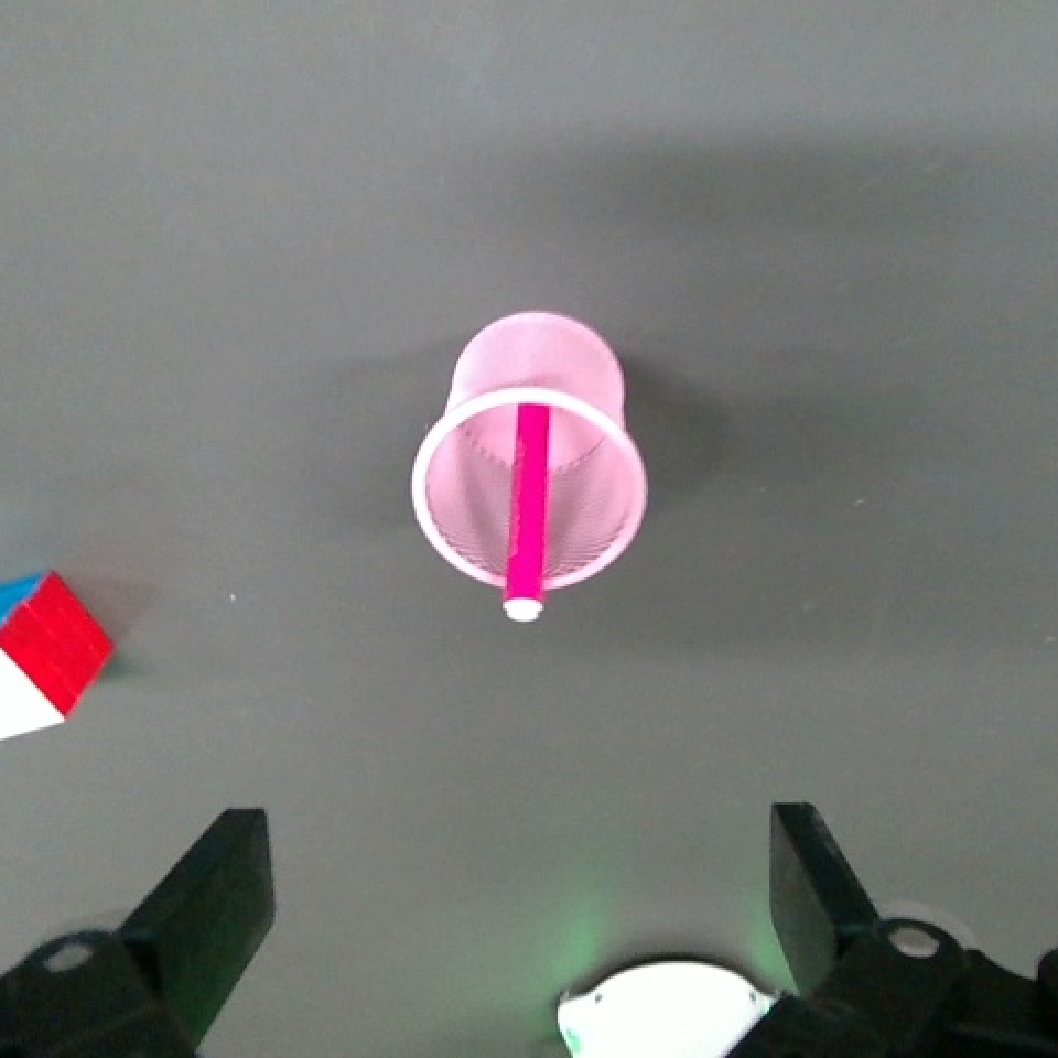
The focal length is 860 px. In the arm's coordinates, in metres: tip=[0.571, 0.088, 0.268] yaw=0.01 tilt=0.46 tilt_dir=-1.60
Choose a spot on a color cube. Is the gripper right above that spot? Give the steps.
Color cube: pixel (5, 657)
Spot straight below the gripper: (561, 360)
Error right in the image ≈ -0.283 m
Error up in the image ≈ -0.129 m
Image right, in the arm's axes = (cos(yaw), sin(yaw)) = (cos(0.01), sin(0.01)) = (1.000, 0.010)
Image up, in the arm's axes = (-sin(yaw), cos(yaw)) = (-0.010, 1.000)
Move = error right × image right + error up × image up = -0.283 × (1.000, 0.010) + (-0.129) × (-0.010, 1.000) = (-0.282, -0.132) m
Target = tip + move = (0.571, 0.088) + (-0.282, -0.132) = (0.289, -0.044) m
Distance to move = √((-0.282)² + (-0.132)²) = 0.311 m
Lined up (within 0.02 m)? 0.311 ≥ 0.02, so no
